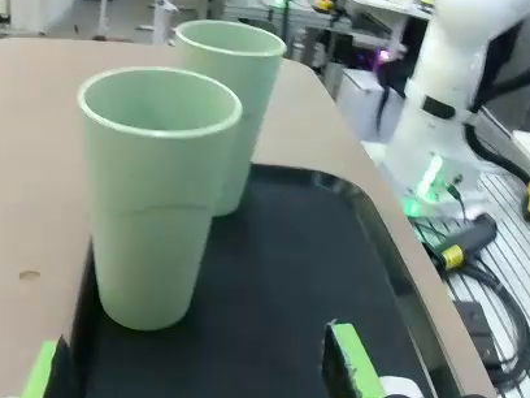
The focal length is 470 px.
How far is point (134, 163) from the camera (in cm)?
21.9
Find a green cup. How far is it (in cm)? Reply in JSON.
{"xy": [156, 249], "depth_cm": 25.8}
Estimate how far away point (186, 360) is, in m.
0.294
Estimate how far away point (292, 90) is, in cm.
70.7
